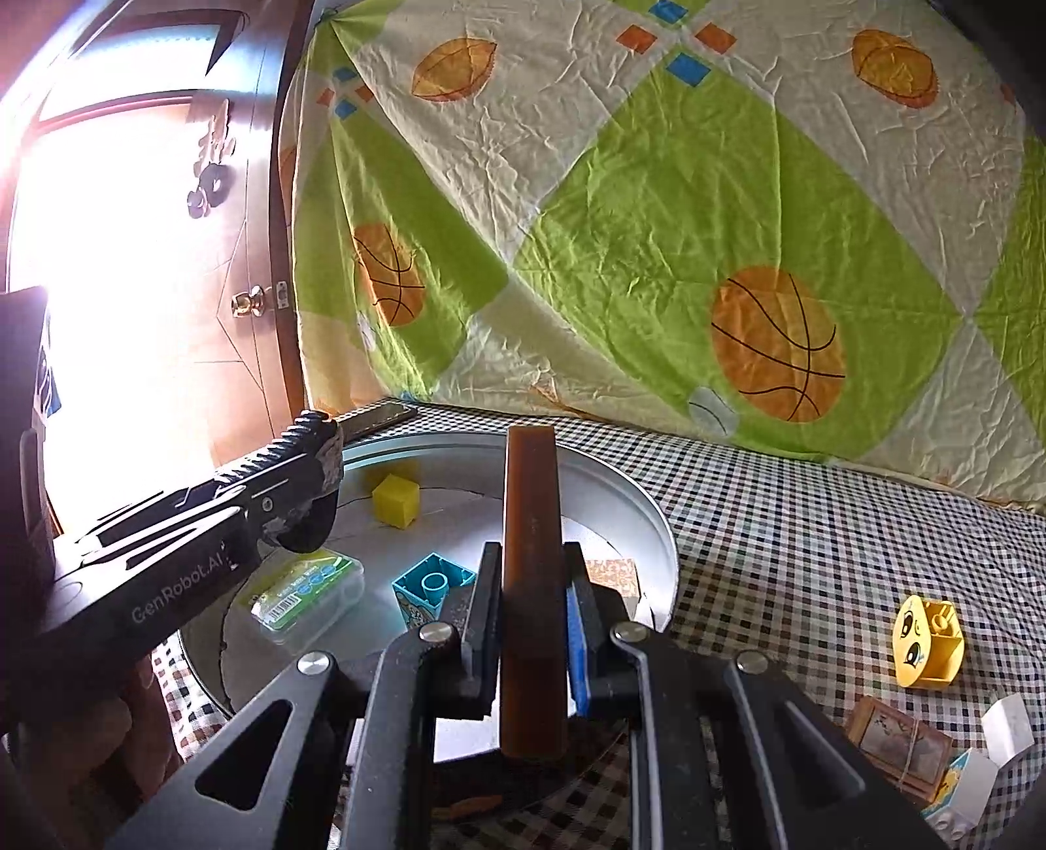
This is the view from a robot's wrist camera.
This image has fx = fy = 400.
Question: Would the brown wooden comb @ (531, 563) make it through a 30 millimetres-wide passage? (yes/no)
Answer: Yes

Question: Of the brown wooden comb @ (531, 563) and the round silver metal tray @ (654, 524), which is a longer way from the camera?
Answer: The round silver metal tray

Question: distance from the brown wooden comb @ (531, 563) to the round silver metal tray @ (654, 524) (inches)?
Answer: 5.0 inches

